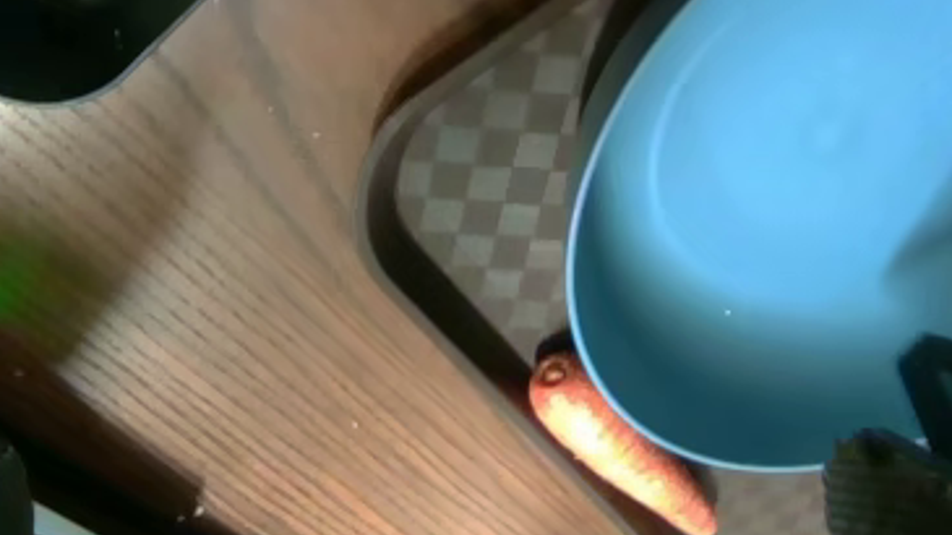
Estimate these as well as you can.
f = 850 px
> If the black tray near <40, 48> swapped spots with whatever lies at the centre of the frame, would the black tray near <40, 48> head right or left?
right
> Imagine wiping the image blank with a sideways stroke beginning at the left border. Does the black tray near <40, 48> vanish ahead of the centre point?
yes
